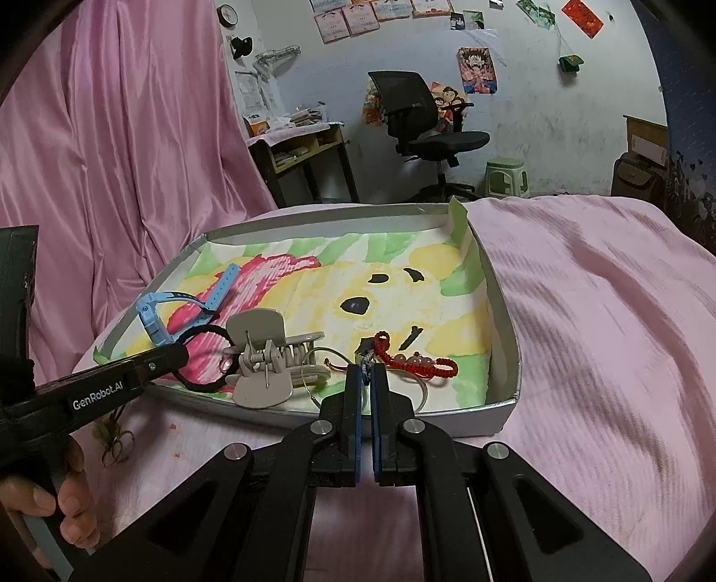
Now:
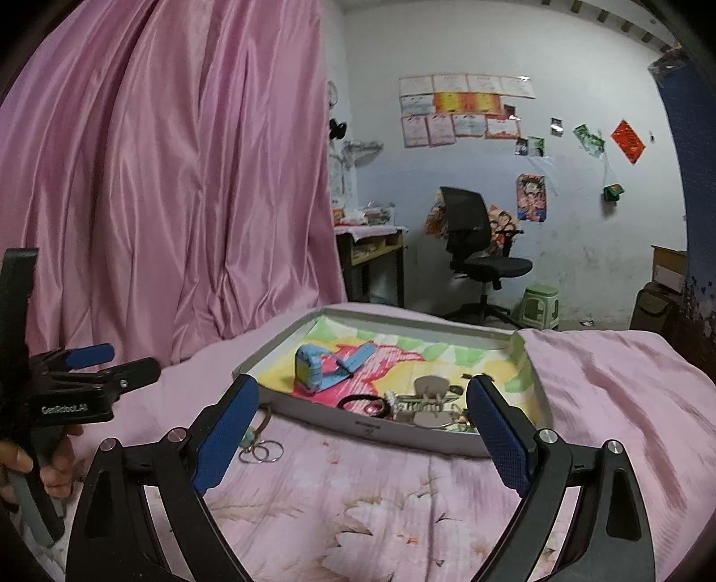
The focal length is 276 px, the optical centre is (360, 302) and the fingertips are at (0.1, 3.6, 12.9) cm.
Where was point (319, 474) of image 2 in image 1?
[162, 474]
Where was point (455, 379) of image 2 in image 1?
[358, 286]
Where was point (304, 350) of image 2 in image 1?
[137, 306]
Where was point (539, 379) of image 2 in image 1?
[492, 269]
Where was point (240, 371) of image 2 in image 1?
[100, 349]
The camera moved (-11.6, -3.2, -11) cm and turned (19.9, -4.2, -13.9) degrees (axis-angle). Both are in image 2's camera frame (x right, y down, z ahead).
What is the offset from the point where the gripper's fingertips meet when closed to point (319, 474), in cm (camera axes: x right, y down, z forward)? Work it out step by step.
Match in image 1: (162, 474)
Lens distortion: too large to triangulate
Depth by eye ≈ 19.6 cm
Right of the camera ≈ -3.4 cm
Down from the camera ≈ 14.5 cm
Offset = (right, down, depth) − fingertips = (-3.4, 14.5, 19.6) − (0.1, 3.6, 12.9) = (-3.5, 10.9, 6.7) cm
Is that point where the fingertips would close? no
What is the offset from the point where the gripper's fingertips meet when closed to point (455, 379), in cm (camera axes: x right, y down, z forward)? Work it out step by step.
Match in image 1: (358, 286)
Lens distortion: too large to triangulate
Depth by eye ≈ 33.8 cm
Right of the camera ≈ 12.5 cm
Down from the camera ≈ 10.2 cm
Offset = (right, down, depth) − fingertips = (12.5, 10.2, 33.8) − (0.1, 3.6, 12.9) = (12.4, 6.6, 20.9) cm
Is that point where the fingertips would close? no
